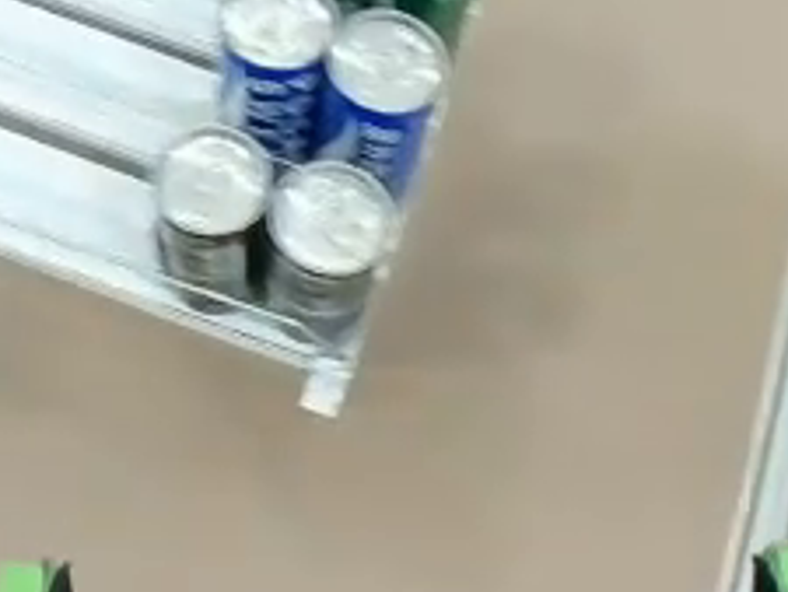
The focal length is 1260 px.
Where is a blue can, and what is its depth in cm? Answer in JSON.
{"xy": [386, 61], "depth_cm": 55.1}
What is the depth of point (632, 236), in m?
0.695
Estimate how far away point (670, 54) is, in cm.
74.7
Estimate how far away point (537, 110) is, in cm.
71.8
